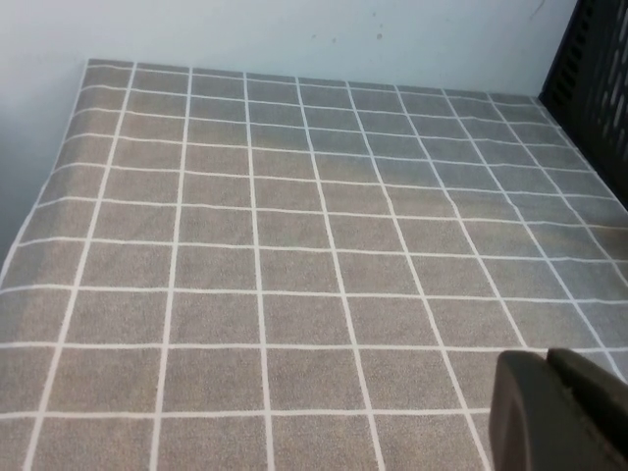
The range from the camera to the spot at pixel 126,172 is 41 centimeters.
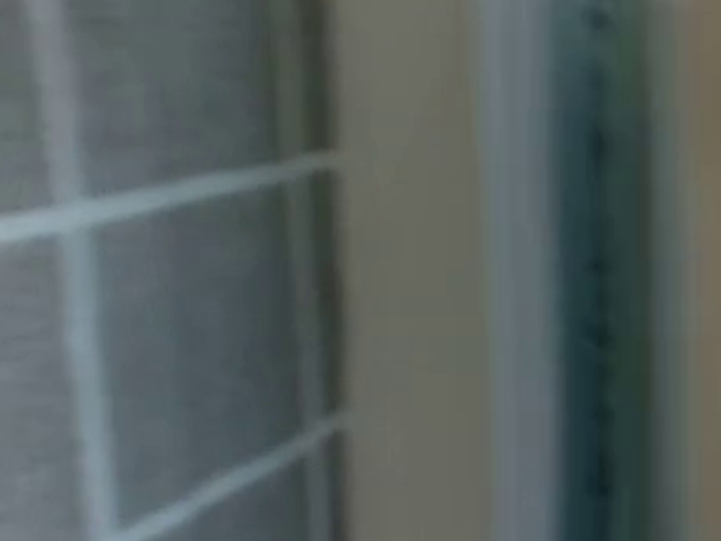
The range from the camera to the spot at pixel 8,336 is 16 centimeters.
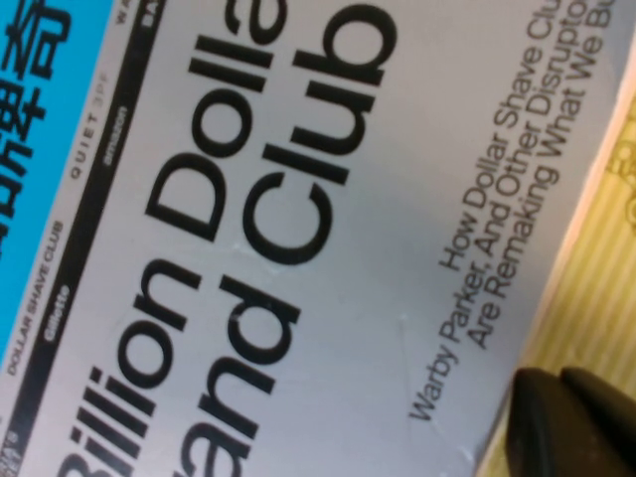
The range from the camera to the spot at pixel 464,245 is 12 centimeters.
